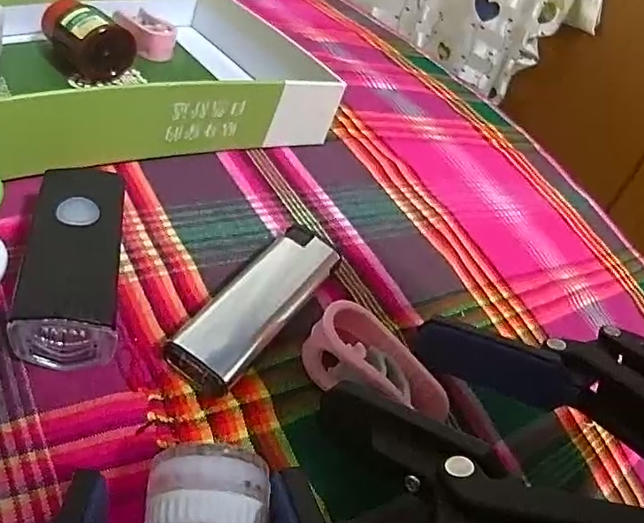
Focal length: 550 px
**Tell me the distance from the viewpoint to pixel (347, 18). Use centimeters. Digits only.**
48.1

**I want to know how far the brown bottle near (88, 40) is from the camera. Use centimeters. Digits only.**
22.0

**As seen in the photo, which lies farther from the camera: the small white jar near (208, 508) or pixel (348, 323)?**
pixel (348, 323)

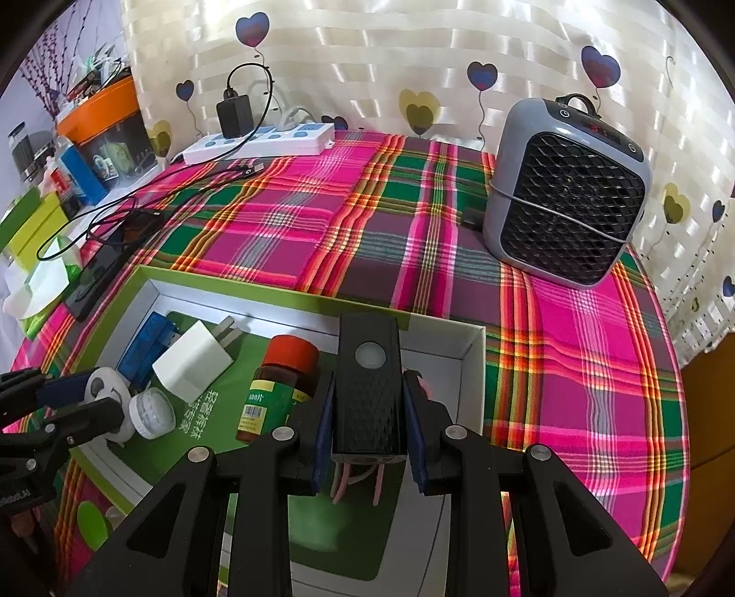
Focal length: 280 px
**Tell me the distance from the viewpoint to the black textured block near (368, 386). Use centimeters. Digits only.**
10.6

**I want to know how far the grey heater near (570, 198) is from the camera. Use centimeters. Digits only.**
13.5

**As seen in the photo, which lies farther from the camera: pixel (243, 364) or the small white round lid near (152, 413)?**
pixel (243, 364)

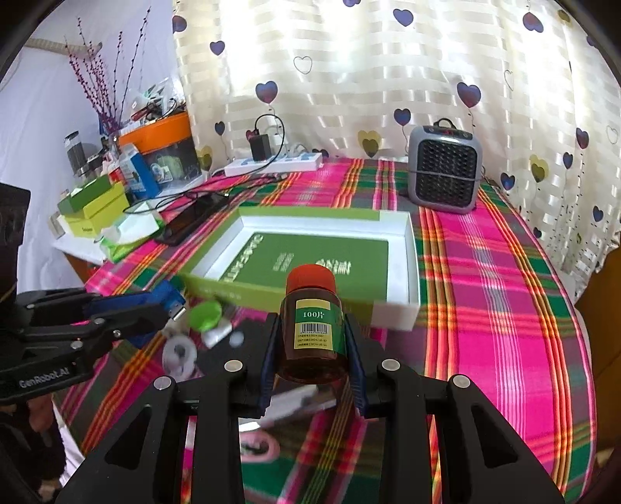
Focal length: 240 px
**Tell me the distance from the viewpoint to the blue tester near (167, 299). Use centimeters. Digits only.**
14.1

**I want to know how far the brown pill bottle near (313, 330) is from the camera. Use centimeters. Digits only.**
9.3

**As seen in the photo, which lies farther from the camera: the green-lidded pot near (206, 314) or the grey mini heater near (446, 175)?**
grey mini heater

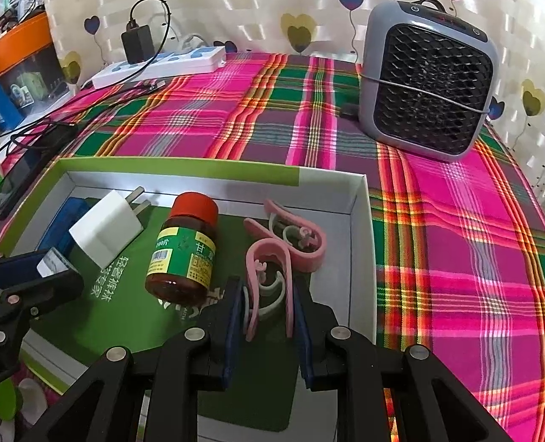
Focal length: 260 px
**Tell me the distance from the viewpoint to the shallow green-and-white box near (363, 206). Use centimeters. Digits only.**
13.2

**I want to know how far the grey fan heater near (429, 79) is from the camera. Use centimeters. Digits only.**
14.9

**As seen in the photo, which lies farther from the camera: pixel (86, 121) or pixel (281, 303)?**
pixel (86, 121)

